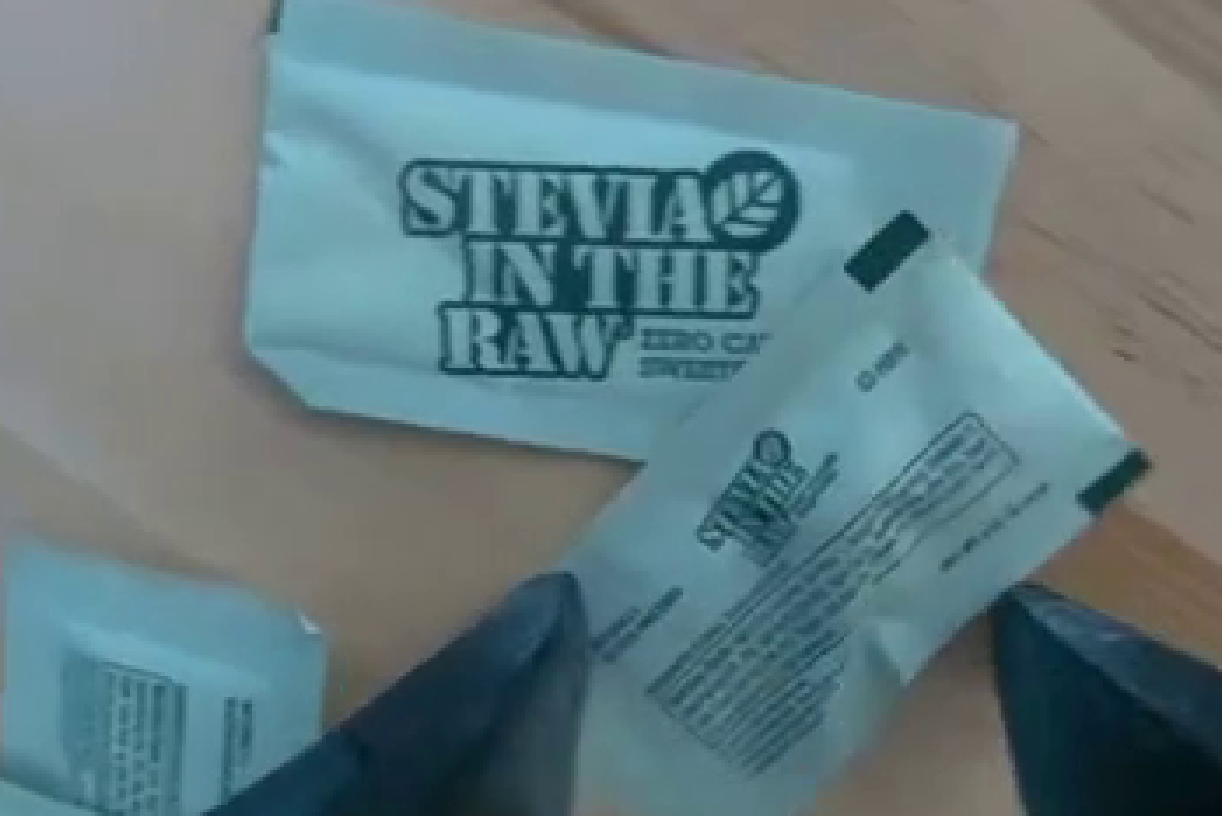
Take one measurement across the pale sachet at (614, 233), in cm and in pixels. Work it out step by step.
Real size ≈ 3.4 cm
Endpoints: (574, 446), (648, 57)
Size in pixels = √((648 - 574)² + (446 - 57)²) = 396 px
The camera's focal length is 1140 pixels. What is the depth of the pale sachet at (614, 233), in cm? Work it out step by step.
Depth = focal length · real size / size in pixels = 1140 · 3.4 / 396 = 9.8 cm
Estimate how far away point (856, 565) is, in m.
0.104
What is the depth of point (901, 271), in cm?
9.6
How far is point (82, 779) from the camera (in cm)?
11.3
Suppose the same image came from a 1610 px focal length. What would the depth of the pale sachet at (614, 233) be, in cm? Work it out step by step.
Depth = focal length · real size / size in pixels = 1610 · 3.4 / 396 = 13.8 cm
